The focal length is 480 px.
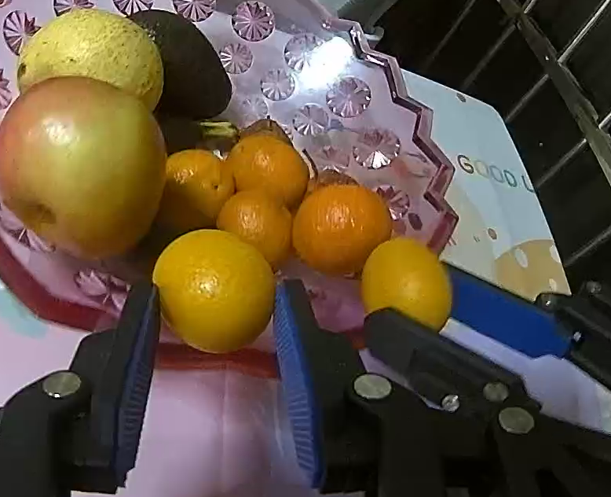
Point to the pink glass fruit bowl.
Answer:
(88, 285)

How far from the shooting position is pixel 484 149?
44.6cm

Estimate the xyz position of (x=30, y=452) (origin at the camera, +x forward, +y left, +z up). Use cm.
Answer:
(6.1, 4.0, -3.3)

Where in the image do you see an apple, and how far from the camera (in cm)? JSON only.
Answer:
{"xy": [80, 175], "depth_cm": 13.5}

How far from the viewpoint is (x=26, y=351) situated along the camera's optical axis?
183 millimetres

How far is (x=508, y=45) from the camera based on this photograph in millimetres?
646

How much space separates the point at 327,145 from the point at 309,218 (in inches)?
4.12

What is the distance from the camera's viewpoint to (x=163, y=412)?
0.202 metres

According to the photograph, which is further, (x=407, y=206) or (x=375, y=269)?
(x=407, y=206)

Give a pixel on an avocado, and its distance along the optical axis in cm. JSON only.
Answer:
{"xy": [186, 69], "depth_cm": 24.5}

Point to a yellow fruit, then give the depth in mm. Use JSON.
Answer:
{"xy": [92, 57], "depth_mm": 175}

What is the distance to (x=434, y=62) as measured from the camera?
2.664 feet

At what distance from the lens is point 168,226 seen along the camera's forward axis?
0.648 feet

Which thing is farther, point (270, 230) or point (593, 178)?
point (593, 178)

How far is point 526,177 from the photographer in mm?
461

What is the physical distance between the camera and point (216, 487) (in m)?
0.197

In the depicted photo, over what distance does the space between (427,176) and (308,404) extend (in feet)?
0.667

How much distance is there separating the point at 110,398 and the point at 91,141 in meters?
0.090

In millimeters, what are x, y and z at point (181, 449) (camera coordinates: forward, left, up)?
(198, 50, -91)

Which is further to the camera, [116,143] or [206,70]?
[206,70]

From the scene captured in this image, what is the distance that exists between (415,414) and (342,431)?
0.50 inches
